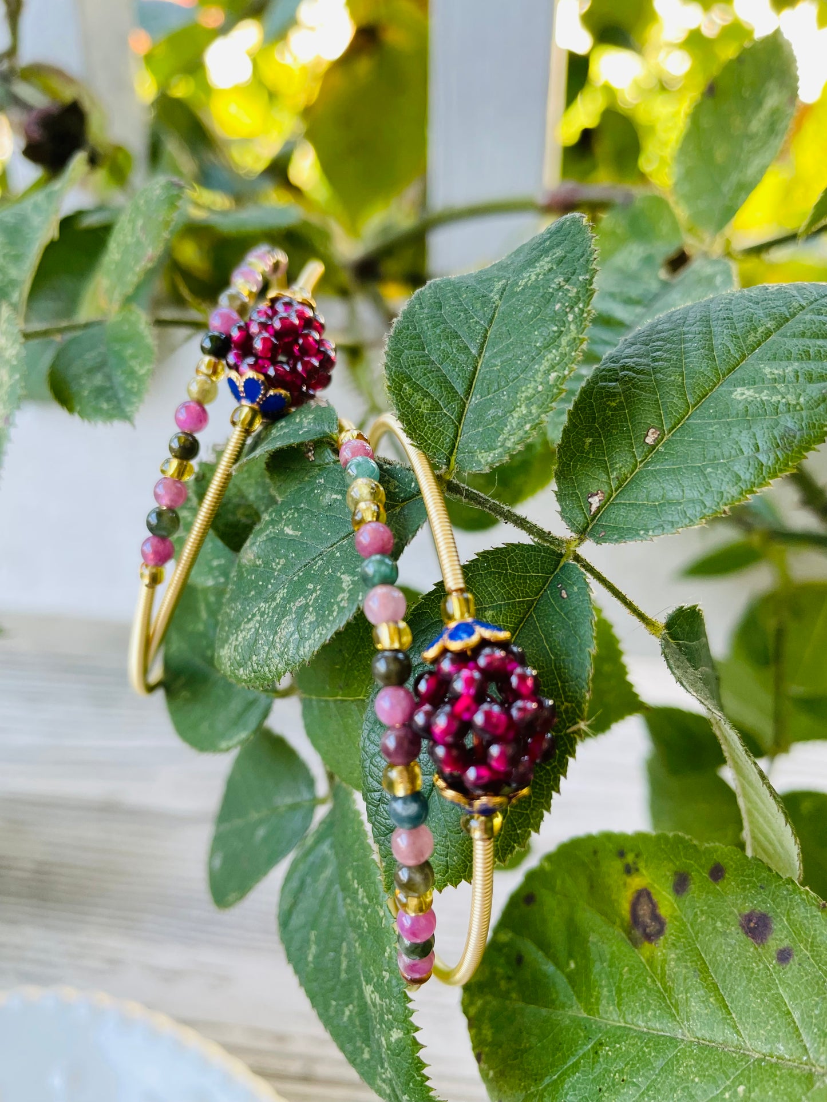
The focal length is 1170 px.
wondering how long the gold bangle bracelet at column 478, row 823 is

~2.5 inches

Could you tell me how long the green leaf at column 550, row 652 is in the real world?

~1.7 inches

What is the distance between the thorny plant stem at column 555, row 543 and the green leaf at column 550, row 652, measured point to point?

~0.5 inches

Please work out how wide the round beaded garnet ball at column 484, row 720 is.

~0.6 inches

Can you measure the round beaded garnet ball at column 484, row 720 to the strand of small round beads at column 391, row 709?

~0.4 inches

Determine the length of the strand of small round beads at column 391, row 709.

~2.4 inches

